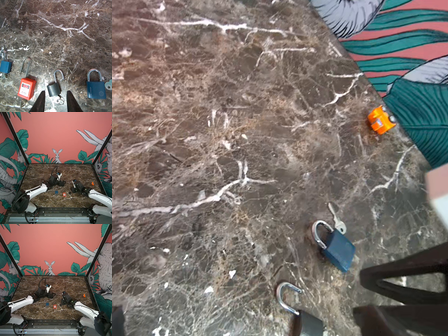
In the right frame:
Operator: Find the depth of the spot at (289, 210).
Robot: 12.5 in.
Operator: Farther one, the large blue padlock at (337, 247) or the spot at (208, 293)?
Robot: The large blue padlock at (337, 247).
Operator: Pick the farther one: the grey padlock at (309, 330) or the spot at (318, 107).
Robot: The spot at (318, 107).
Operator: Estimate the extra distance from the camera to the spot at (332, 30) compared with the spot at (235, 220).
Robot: 15.6 in.
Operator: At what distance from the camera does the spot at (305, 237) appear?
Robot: 12.3 in.
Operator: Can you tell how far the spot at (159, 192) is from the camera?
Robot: 9.4 in.
